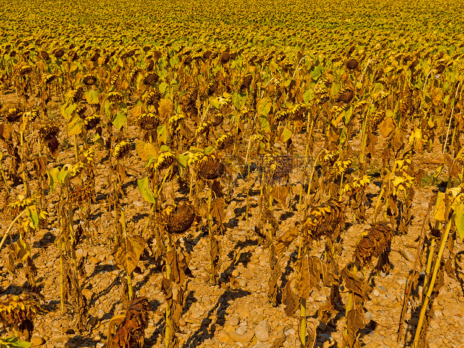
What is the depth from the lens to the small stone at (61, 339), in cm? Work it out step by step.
Edge pixels: (51, 338), (69, 338)
Physical size across the line of sight ≈ 14.0 cm
Size in the image = 69 - 51 = 18 px
Focal length ≈ 420 px
Depth = focal length × physical size / size in the image = 420 × 14.0 / 18 = 326.7 cm
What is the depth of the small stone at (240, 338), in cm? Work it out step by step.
Edge pixels: (229, 335), (254, 332)
Physical size across the line of sight ≈ 20.8 cm
Size in the image = √((254 - 229)² + (335 - 332)²) = 25 px
Depth = focal length × physical size / size in the image = 420 × 20.8 / 25 = 349.4 cm
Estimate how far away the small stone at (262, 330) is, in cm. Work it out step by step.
Edge pixels: (262, 320), (262, 341)
Physical size across the line of sight ≈ 17.1 cm
Size in the image = 341 - 320 = 21 px
Depth = focal length × physical size / size in the image = 420 × 17.1 / 21 = 342.0 cm
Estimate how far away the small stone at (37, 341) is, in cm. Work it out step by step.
Edge pixels: (30, 341), (44, 341)
Physical size across the line of sight ≈ 11.1 cm
Size in the image = 44 - 30 = 14 px
Depth = focal length × physical size / size in the image = 420 × 11.1 / 14 = 333.0 cm
